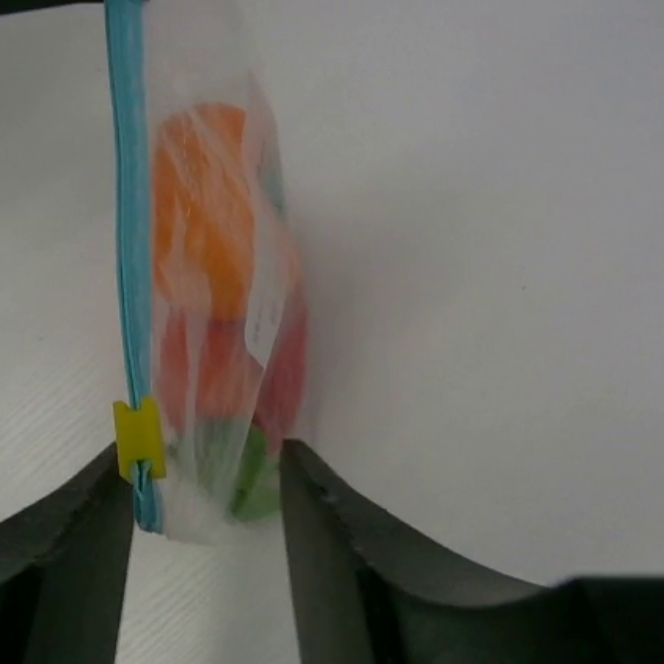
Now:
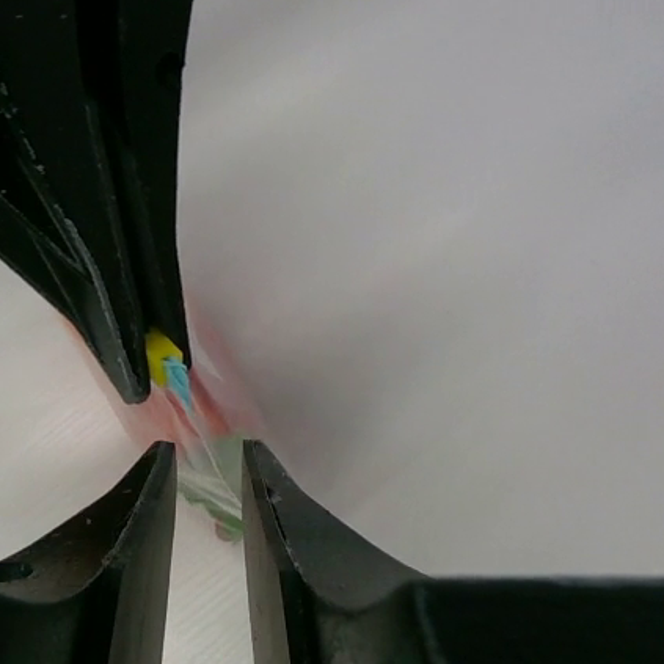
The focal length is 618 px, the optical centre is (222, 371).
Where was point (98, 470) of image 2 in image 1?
hidden
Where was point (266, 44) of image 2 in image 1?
out of view
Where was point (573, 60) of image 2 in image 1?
out of view
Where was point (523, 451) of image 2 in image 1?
[641, 457]
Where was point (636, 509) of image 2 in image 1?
out of view
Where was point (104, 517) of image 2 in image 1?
on the gripper
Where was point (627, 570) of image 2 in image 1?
out of view
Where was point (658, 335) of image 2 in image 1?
out of view
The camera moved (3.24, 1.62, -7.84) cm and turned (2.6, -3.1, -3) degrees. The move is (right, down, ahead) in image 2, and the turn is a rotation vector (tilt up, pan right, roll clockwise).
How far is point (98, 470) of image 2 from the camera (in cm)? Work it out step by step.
Match in image 1: hidden, so can't triangulate
Estimated depth ~ 35.9 cm
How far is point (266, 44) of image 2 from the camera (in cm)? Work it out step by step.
Match in image 1: out of view, so can't triangulate
Estimated depth ~ 49.8 cm
